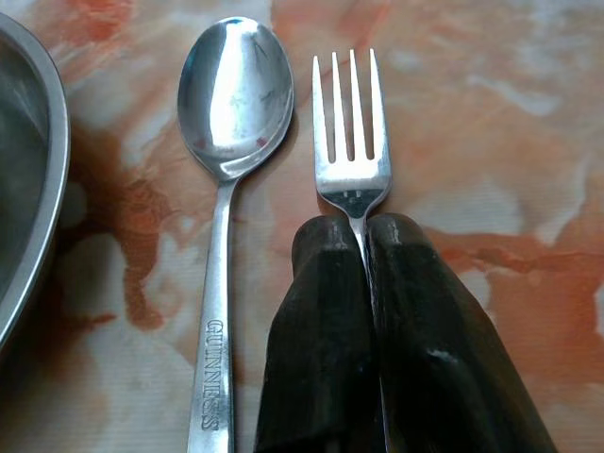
The fork at <353, 176> lies at roughly 126 mm from the camera.
From the spoon at <231, 114> to the fork at <353, 176> it is 44 mm.
The depth of the spot at pixel <329, 170> is 129 mm.
The distance of the spot at pixel <329, 170> from the spot at pixel <199, 15> is about 106 mm.
The camera depth at the spoon at <231, 114> is 122 mm.
The z-distance from the camera to the spot at pixel <59, 293> is 117 mm.
